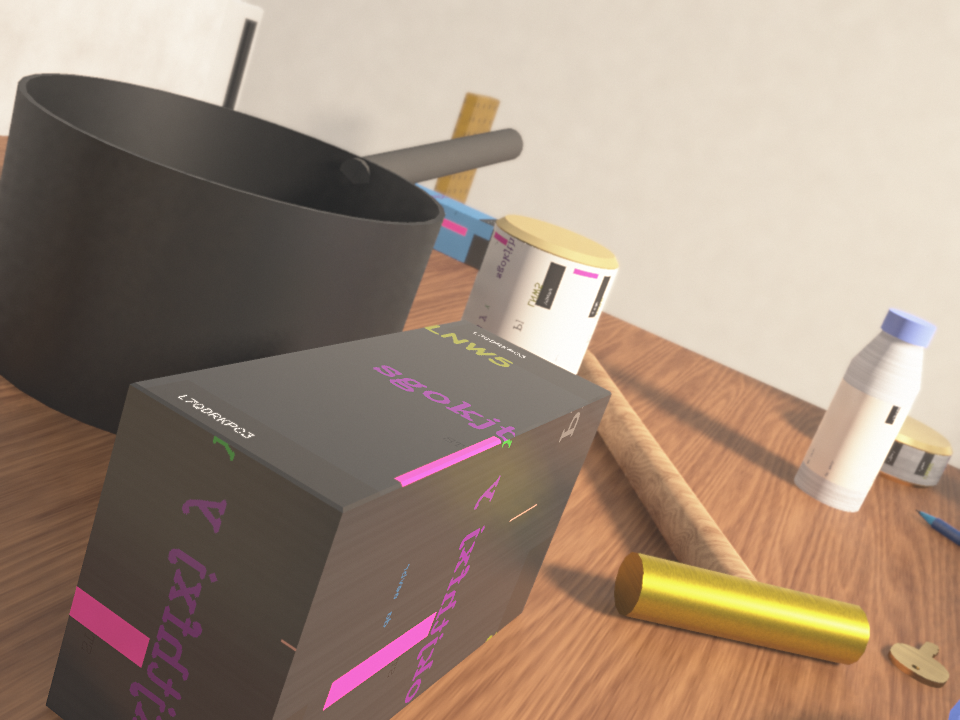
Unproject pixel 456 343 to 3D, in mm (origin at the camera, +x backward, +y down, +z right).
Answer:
(-379, -6, -8)

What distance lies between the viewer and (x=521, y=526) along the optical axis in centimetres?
36.2

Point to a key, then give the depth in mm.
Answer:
(919,663), 493 mm

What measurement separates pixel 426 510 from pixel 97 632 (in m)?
0.090

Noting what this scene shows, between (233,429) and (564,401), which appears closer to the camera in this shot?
(233,429)

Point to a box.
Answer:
[320,527]

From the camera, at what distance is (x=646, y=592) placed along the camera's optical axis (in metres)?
0.432

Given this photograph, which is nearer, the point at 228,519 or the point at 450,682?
the point at 228,519

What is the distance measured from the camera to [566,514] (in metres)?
0.522

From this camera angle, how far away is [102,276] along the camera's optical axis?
16.60 inches

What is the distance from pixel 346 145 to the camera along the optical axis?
389.3cm

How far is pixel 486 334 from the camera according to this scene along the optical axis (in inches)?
15.85

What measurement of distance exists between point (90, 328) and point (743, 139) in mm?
3162

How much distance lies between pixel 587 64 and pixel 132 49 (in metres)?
2.687

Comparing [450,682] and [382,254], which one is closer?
[450,682]

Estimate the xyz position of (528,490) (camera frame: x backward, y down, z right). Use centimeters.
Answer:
(-35.0, 4.3, 1.6)

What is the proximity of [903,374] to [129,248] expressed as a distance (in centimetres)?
46.4

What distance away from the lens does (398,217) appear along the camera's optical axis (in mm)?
567

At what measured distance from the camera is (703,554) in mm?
482
